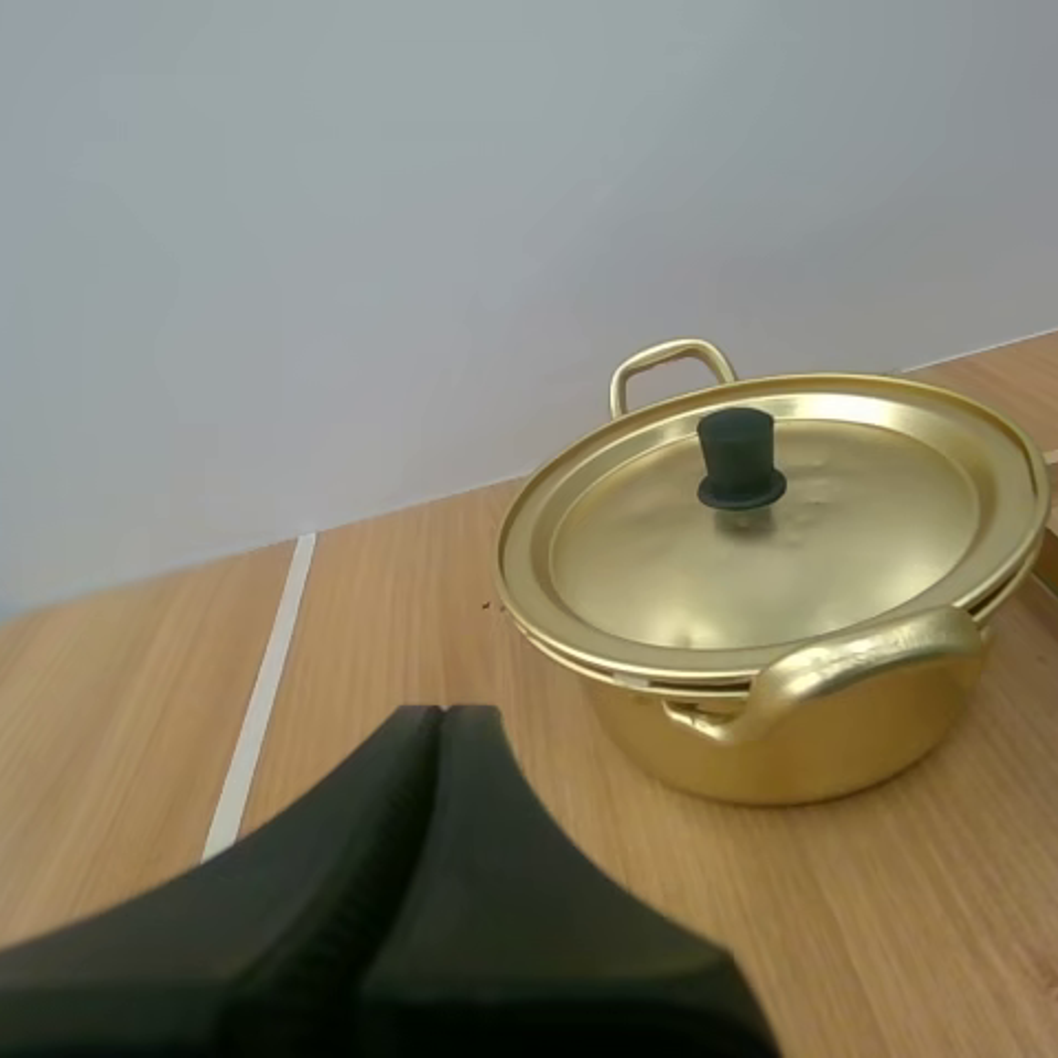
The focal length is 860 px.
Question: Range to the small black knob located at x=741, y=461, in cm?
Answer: 25.8 centimeters

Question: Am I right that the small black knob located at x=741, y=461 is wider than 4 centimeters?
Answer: no

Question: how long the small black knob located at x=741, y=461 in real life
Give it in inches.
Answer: 1.3 inches

